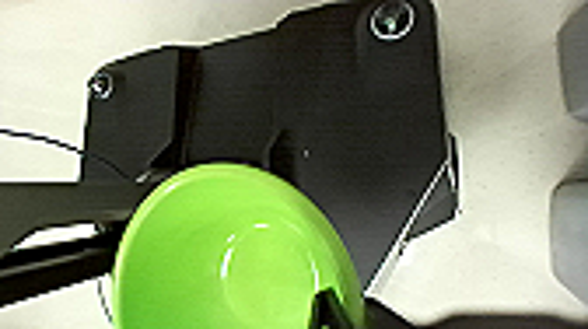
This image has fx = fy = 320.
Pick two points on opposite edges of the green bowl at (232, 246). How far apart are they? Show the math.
Real span ≈ 10.6 cm
Edges: (120, 246), (344, 246)
Apparent span = 344 - 120 = 224 px
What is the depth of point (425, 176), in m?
0.38
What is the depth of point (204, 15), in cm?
87.0
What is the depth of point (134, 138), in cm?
57.0
